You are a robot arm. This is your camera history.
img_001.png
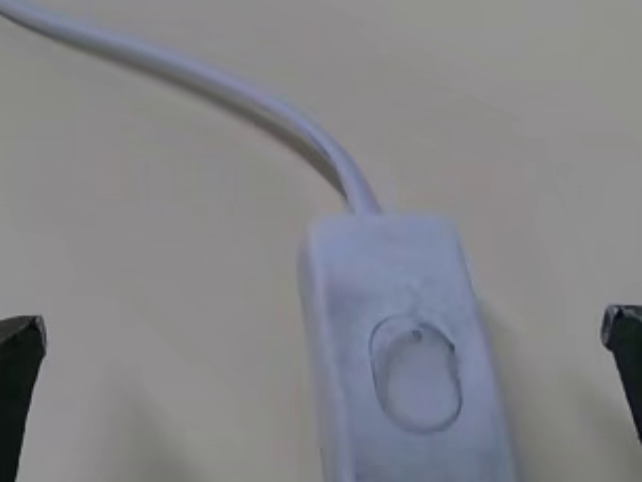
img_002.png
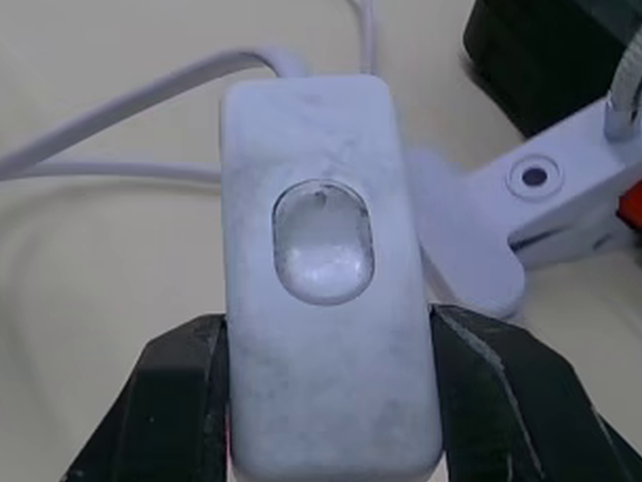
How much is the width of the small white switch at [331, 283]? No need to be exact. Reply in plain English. Approximately 11 mm.
